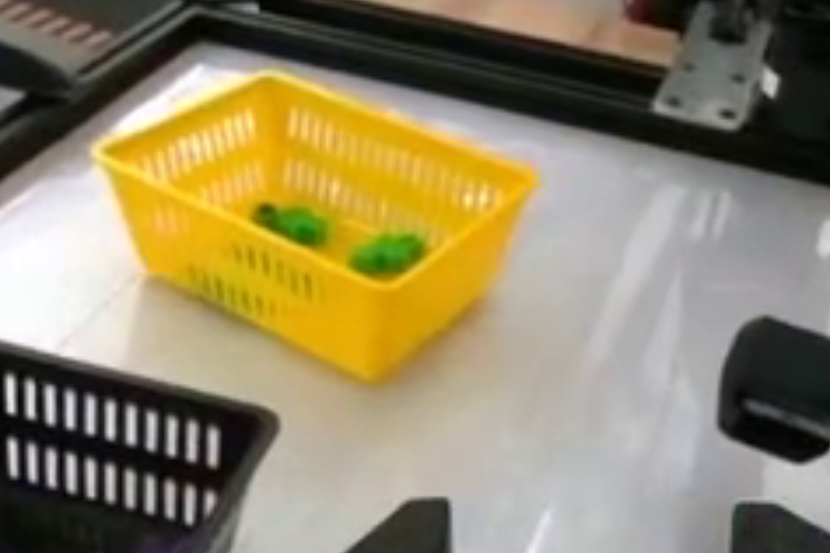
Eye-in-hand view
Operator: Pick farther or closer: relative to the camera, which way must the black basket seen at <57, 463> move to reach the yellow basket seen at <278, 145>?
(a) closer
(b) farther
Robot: (b) farther
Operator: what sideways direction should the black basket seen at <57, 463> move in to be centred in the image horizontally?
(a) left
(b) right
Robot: (b) right
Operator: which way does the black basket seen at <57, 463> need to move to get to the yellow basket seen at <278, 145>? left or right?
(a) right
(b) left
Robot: (a) right
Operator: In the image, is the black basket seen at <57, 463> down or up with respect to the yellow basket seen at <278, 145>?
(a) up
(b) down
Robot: (b) down
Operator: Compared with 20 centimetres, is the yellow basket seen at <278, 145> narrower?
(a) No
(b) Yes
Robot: (b) Yes
